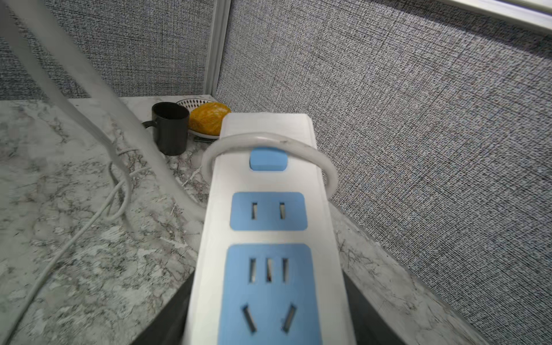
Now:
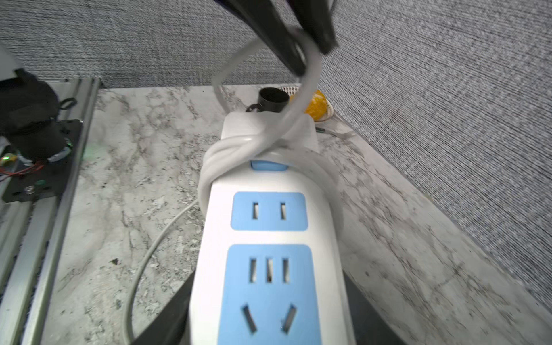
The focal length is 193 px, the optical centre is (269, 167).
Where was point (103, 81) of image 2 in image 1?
out of view
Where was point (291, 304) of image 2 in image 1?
moved
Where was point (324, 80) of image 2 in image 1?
[230, 93]
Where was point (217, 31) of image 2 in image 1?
[91, 32]
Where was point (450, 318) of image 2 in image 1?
hidden
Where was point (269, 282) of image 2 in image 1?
moved
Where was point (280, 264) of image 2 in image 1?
moved
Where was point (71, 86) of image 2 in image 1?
out of view
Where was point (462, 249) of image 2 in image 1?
[345, 228]
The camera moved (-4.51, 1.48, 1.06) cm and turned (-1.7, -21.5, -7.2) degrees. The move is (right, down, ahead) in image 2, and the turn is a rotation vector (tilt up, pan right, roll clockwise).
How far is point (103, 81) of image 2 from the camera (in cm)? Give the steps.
In image 1: out of view, so can't triangulate
Depth ~ 60.8 cm
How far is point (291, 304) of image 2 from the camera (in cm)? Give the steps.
In image 1: it moved, so can't triangulate
Depth ~ 6.8 cm
